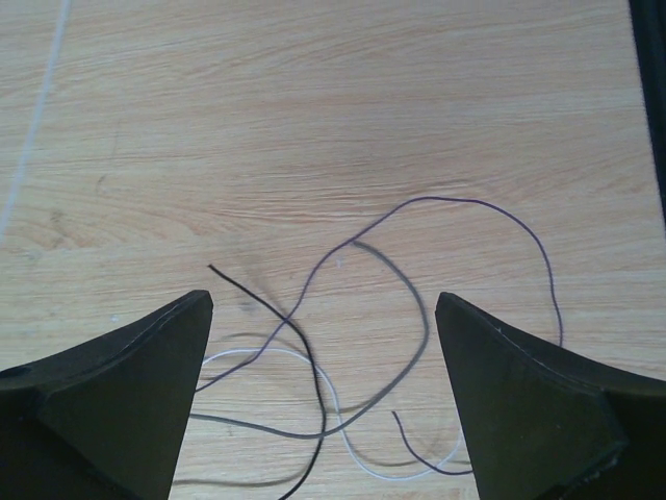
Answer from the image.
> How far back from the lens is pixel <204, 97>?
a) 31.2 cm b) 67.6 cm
a) 31.2 cm
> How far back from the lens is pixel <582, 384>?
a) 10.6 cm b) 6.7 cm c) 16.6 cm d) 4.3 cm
b) 6.7 cm
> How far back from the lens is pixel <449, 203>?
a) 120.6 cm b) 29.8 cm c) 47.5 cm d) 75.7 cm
b) 29.8 cm
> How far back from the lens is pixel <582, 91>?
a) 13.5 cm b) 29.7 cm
b) 29.7 cm
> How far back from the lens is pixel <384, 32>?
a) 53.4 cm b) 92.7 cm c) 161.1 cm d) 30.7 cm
d) 30.7 cm
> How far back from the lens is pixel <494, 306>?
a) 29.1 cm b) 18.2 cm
a) 29.1 cm
